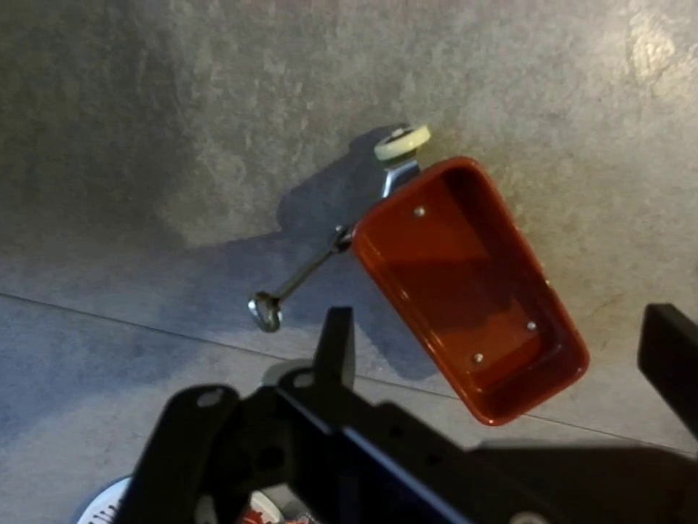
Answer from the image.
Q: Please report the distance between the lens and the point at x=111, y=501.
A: 10.2 inches
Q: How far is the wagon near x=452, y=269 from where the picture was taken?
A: 8.4 inches
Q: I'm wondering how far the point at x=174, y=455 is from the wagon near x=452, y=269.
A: 5.6 inches
